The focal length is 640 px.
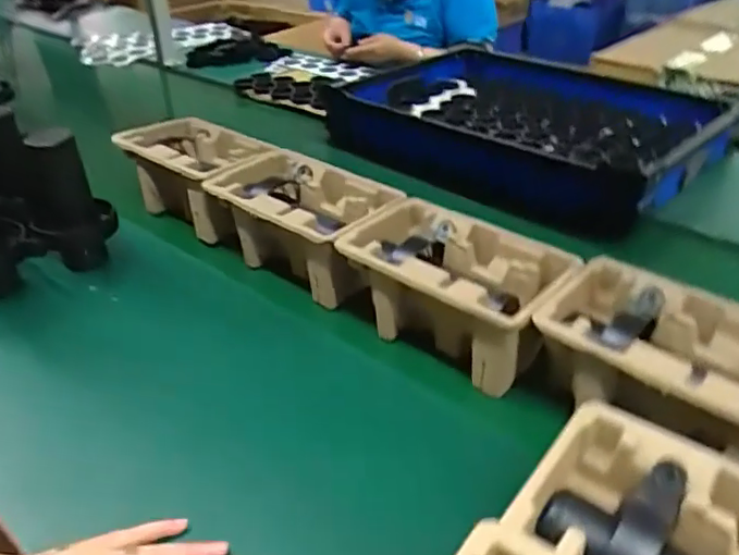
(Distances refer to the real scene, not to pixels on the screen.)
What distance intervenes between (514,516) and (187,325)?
44.4 centimetres

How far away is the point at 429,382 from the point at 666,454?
10.97 inches

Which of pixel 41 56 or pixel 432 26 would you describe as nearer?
pixel 432 26

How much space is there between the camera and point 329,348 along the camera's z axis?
70.1 cm

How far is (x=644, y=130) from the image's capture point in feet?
3.807

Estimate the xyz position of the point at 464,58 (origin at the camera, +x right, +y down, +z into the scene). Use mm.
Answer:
(197, -457, 1329)

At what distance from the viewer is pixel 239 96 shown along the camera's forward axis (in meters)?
1.305

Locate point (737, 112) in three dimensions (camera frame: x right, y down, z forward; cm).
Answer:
(59.2, -26.5, 102.6)

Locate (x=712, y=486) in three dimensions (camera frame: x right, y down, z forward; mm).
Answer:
(227, 139, 424)

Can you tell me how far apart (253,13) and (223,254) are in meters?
1.398

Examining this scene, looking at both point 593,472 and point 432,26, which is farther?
point 432,26

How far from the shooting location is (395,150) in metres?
1.050

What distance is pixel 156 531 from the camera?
1.611 ft

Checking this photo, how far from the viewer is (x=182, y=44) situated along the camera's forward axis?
1.564m

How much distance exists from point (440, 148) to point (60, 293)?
0.585m

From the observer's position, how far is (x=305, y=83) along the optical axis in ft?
4.217

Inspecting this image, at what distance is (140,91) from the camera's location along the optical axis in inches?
56.69

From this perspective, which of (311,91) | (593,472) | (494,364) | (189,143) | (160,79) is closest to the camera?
(593,472)

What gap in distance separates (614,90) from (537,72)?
15.7cm

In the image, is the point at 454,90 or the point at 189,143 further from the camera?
the point at 454,90

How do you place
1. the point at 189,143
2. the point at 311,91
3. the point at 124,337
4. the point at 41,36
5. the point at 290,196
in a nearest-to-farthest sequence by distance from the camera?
the point at 124,337
the point at 290,196
the point at 189,143
the point at 311,91
the point at 41,36

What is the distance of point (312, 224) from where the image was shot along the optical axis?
0.719 metres

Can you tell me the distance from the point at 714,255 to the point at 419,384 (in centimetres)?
50.7
